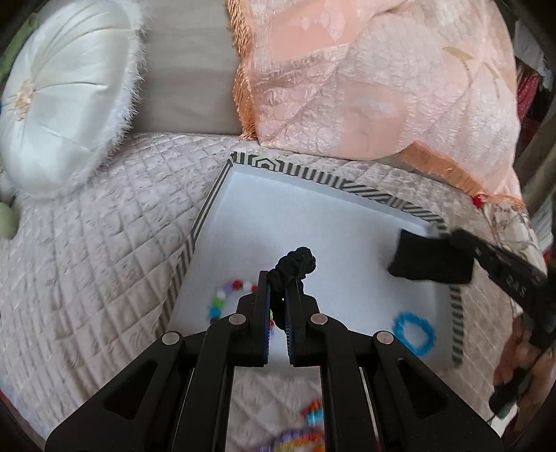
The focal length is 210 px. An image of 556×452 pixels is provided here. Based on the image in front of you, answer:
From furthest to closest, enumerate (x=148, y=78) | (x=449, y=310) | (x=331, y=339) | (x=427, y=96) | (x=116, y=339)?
(x=148, y=78) > (x=427, y=96) > (x=449, y=310) > (x=116, y=339) > (x=331, y=339)

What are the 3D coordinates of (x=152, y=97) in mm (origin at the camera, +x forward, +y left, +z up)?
(293, 226, 241)

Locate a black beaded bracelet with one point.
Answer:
(295,261)

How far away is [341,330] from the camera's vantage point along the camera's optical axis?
7.1 cm

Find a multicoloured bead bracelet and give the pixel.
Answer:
(222, 299)

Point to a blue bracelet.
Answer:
(415, 334)

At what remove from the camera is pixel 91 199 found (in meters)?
0.23

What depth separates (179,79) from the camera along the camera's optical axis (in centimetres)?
27.6

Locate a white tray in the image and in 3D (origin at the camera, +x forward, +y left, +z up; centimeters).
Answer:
[312,215], at (26.4, -4.6, 1.5)

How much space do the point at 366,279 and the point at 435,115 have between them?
0.987 feet

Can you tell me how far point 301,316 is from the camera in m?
0.08

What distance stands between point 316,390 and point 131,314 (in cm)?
19.8

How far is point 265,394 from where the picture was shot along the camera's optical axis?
151 mm

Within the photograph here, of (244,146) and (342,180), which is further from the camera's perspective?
(244,146)

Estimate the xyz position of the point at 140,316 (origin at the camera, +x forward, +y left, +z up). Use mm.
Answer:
(172, 136, -89)

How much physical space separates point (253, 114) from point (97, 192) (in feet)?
0.90

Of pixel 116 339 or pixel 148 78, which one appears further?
pixel 148 78

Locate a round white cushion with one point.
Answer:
(66, 101)

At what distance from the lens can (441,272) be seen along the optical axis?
0.556ft

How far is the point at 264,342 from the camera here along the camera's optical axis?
7.1 cm

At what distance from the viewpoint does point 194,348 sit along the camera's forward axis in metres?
0.07

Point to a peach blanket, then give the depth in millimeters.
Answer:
[365,75], 247 millimeters

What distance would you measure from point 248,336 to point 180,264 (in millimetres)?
124
